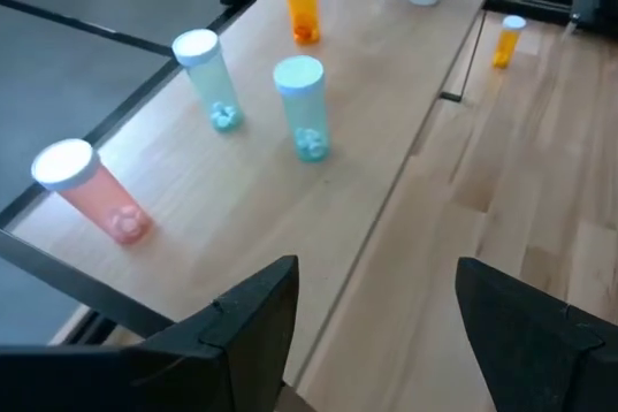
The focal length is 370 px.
The pink bottle seen at (90, 190) has a width of 0.9 inches.
The distance from the camera to the pink bottle seen at (90, 190) is 6.8 inches.
The estimated length of the pink bottle seen at (90, 190) is 2.6 inches.
